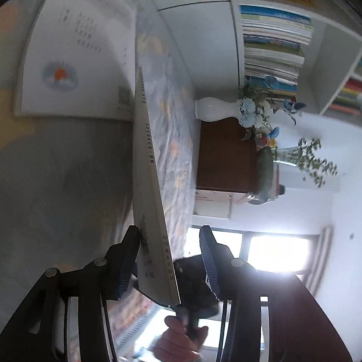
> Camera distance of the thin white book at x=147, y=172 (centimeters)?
13.2 centimeters.
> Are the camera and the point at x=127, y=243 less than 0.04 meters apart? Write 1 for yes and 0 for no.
0
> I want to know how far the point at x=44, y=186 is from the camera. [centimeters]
9.8 centimeters.
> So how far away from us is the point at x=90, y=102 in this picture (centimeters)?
13.6 centimeters.
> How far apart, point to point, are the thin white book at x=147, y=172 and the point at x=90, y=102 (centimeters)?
9.2 centimeters.
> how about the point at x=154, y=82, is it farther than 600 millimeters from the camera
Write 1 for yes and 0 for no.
0
